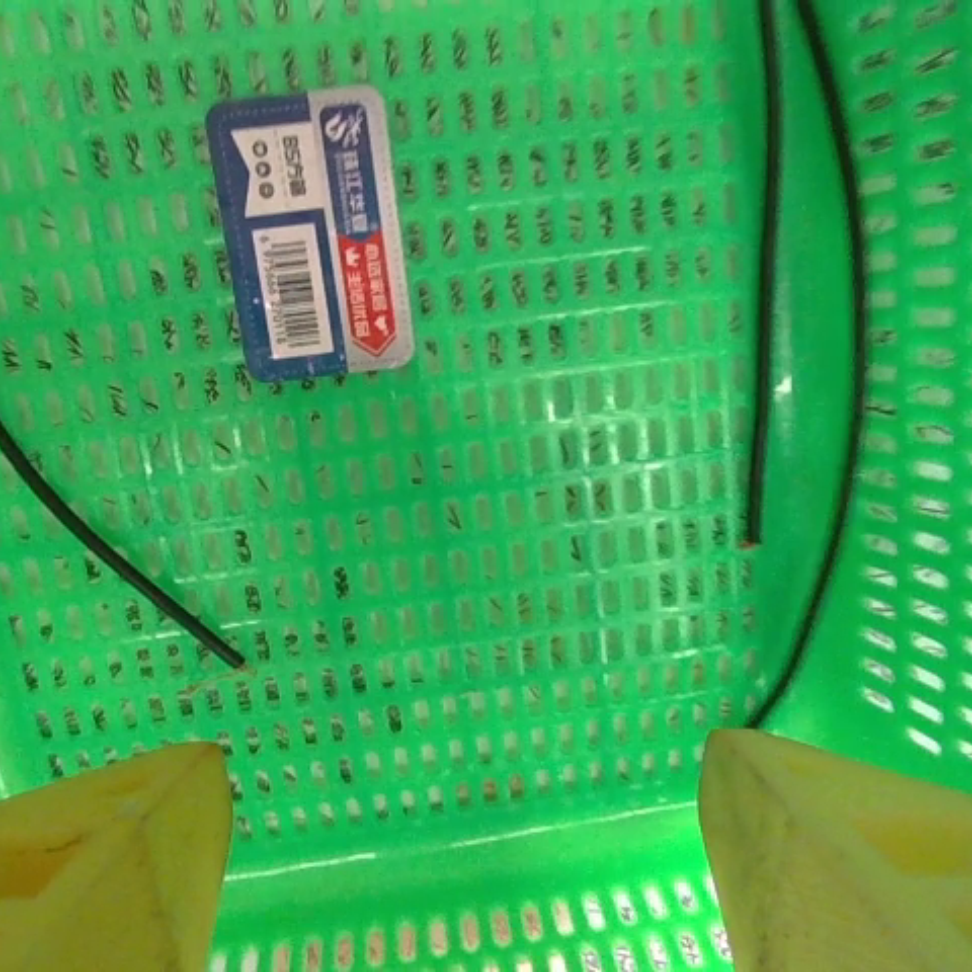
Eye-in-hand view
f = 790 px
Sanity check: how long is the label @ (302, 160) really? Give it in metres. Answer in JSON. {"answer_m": 0.054}
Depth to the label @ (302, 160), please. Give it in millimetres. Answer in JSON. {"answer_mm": 154}
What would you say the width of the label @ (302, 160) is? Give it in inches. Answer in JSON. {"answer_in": 1.3}
